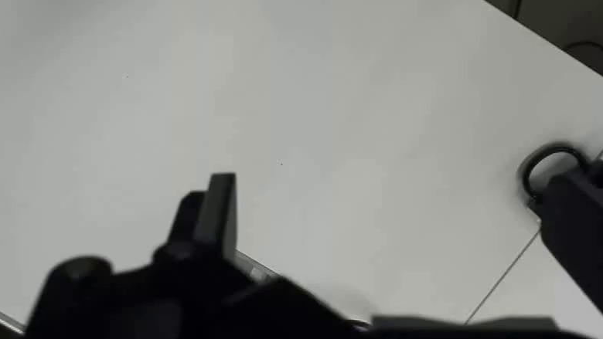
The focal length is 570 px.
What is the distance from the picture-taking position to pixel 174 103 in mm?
696

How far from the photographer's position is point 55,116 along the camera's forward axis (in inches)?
27.79

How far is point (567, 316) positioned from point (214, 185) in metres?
0.74

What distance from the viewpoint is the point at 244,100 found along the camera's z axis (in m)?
0.69

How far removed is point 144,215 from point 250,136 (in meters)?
0.18

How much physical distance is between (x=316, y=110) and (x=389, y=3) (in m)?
0.15

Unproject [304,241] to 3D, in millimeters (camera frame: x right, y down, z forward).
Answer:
(3, 93, 743)

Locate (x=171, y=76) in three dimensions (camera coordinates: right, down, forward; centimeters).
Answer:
(-16.0, -11.4, 68.6)

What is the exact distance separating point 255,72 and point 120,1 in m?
0.18

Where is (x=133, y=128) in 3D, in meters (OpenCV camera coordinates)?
(-0.212, -0.052, 0.707)

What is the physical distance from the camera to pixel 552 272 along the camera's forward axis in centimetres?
74.7

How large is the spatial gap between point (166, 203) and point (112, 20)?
240 millimetres

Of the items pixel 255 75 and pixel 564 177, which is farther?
pixel 255 75

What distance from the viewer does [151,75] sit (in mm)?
687

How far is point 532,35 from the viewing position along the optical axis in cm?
65.8

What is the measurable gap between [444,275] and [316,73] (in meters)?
0.31

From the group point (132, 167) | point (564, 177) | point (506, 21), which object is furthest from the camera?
point (132, 167)

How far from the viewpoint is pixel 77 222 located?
2.450 feet

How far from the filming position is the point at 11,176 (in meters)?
0.73

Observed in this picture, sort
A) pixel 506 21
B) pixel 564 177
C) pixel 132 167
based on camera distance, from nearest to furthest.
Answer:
1. pixel 564 177
2. pixel 506 21
3. pixel 132 167

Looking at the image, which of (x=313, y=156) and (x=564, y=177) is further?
(x=313, y=156)

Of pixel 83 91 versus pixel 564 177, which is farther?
pixel 83 91

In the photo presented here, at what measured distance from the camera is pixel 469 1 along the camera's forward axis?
0.65m
